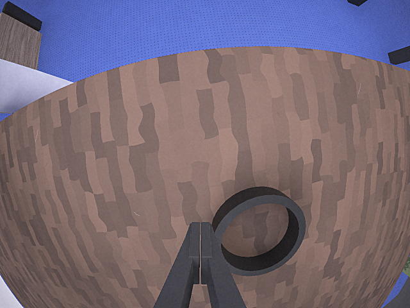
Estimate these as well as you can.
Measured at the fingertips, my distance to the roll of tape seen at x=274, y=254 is 10 cm.
